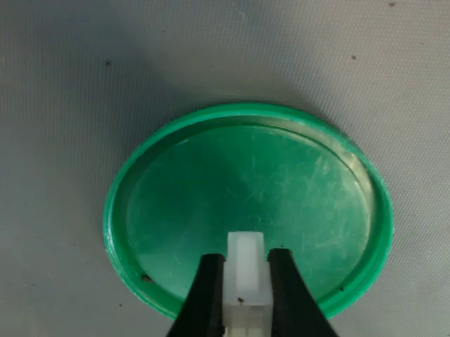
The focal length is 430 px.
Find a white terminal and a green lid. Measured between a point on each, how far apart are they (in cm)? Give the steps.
White terminal: at (245, 269), depth ≈ 10.1 cm
Green lid: at (302, 196), depth ≈ 12.8 cm
Offset in the image plane ≈ 2.4 cm
Depth offset = 12.8 − 10.1 = 2.7 cm
Total distance = √(offset in the image plane² + depth offset²) = √(2.4² + 2.7²) = 3.6 cm
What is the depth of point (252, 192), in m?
0.127
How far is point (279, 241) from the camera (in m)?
0.136
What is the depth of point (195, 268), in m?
0.143
